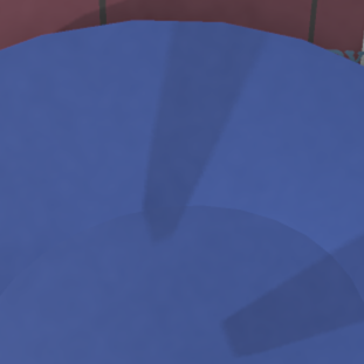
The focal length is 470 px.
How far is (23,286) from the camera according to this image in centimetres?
14.7

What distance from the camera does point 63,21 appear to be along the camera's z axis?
0.130 m

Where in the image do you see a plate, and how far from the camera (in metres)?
(178,265), 0.150 metres

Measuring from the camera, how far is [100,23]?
13.0 centimetres

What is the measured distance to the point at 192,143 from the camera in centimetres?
13.1

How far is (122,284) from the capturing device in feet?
0.492

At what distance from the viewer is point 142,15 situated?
0.130 m

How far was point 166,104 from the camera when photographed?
0.126m

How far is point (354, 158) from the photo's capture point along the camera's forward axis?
135 millimetres
